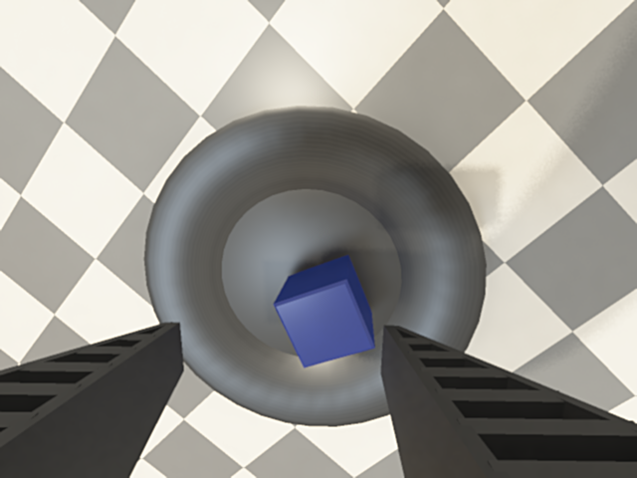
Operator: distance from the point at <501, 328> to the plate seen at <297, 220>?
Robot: 13.1 cm.
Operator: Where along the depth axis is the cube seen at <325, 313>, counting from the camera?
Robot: 14.5 cm.
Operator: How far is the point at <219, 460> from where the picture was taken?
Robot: 23.3 cm.
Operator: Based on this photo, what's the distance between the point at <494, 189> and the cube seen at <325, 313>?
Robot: 10.5 cm.
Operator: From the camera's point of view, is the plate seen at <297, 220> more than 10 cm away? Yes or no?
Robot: Yes.
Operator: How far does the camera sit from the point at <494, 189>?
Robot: 16.1 cm.
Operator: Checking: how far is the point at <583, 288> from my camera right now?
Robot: 16.9 cm.
